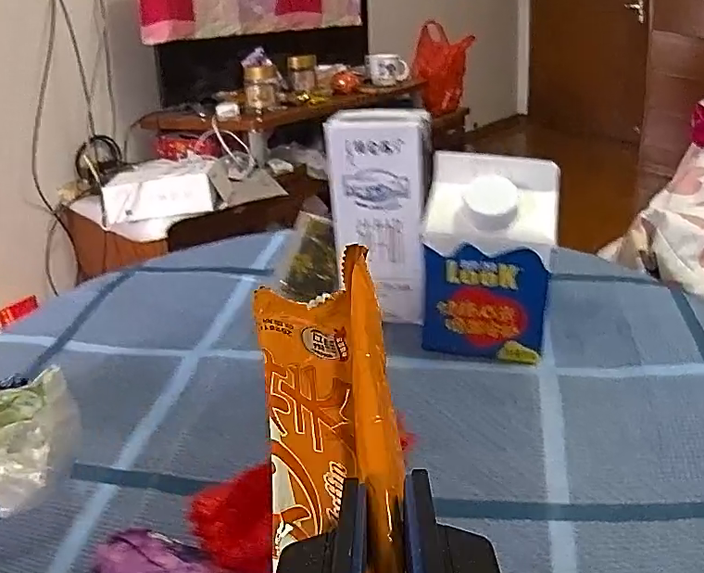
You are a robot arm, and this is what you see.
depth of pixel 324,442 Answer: 13.4 cm.
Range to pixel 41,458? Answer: 20.4 cm.
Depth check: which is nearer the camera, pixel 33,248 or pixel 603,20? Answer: Pixel 33,248.
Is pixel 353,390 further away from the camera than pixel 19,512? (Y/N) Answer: N.
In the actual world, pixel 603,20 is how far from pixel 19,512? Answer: 394.3 cm.
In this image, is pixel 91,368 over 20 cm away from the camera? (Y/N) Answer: Y.
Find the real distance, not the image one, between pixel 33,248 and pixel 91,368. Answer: 126.5 cm.
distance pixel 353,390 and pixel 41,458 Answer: 14.9 cm.
